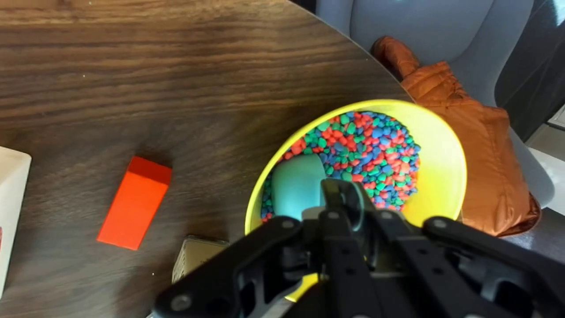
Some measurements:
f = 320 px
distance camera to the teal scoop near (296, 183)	9.2 inches
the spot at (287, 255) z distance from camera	4.6 inches
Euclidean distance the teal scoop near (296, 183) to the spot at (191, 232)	4.8 inches
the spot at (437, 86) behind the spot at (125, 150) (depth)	22.9 inches
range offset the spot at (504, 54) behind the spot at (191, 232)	28.1 inches
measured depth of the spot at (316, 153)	9.8 inches
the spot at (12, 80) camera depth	8.3 inches
